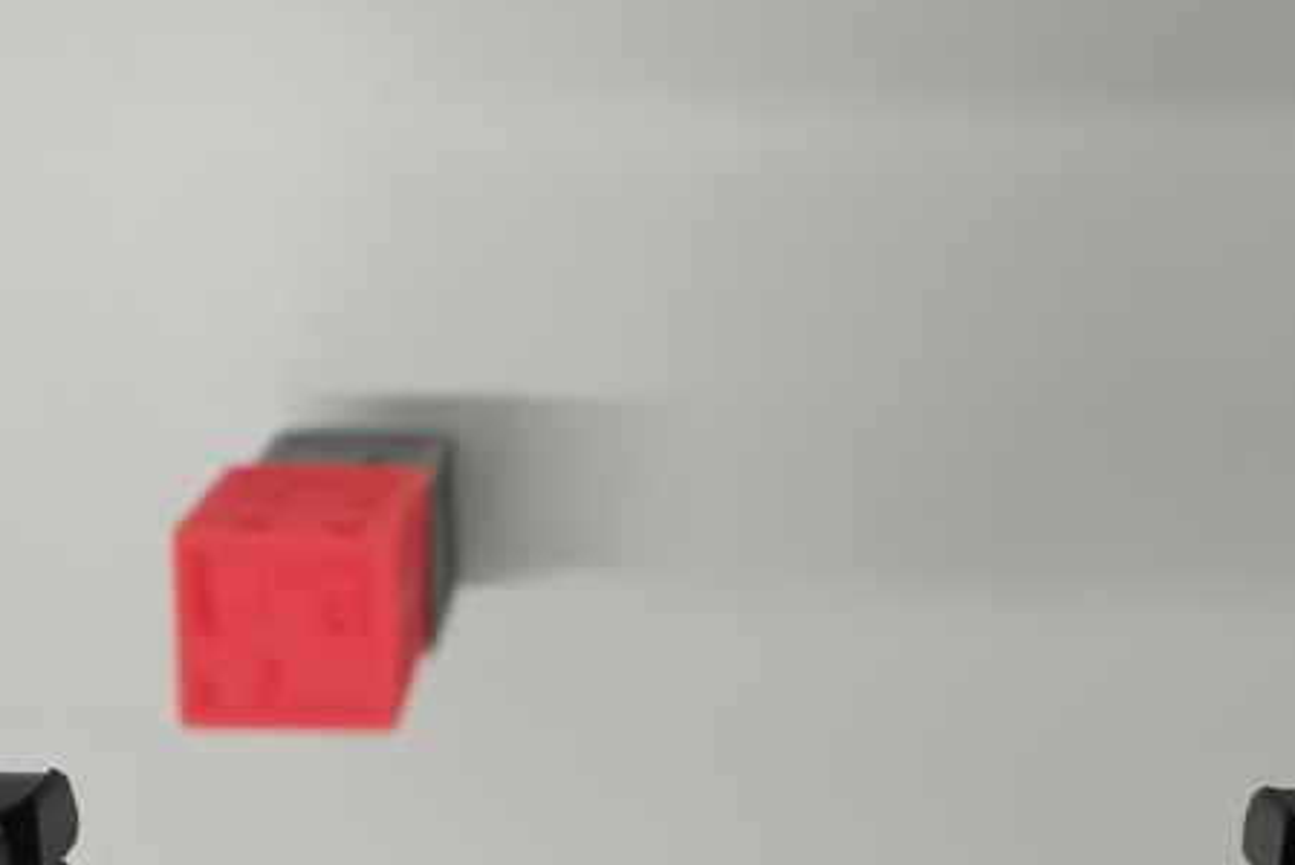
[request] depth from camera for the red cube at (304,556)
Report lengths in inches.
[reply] Approximately 14.4 in.
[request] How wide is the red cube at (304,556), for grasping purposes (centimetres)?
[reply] Approximately 6.7 cm.
